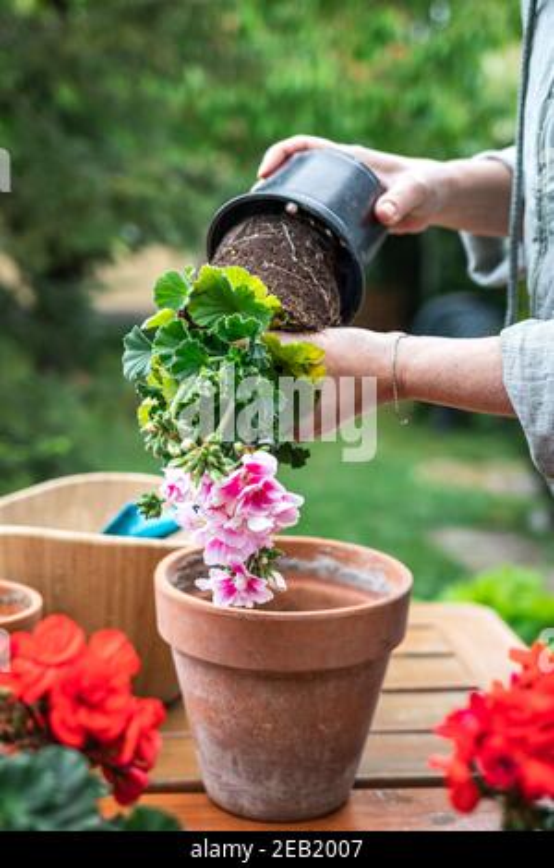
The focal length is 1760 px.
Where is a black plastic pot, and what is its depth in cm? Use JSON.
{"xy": [325, 204], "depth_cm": 130.1}
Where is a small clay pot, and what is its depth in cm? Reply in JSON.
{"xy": [285, 675], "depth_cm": 118.5}
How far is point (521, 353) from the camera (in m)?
1.19
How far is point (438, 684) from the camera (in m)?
1.50
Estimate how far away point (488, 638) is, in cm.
162.5
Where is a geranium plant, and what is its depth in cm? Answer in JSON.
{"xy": [220, 421], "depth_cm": 115.9}
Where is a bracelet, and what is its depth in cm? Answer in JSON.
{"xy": [396, 381], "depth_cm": 123.2}
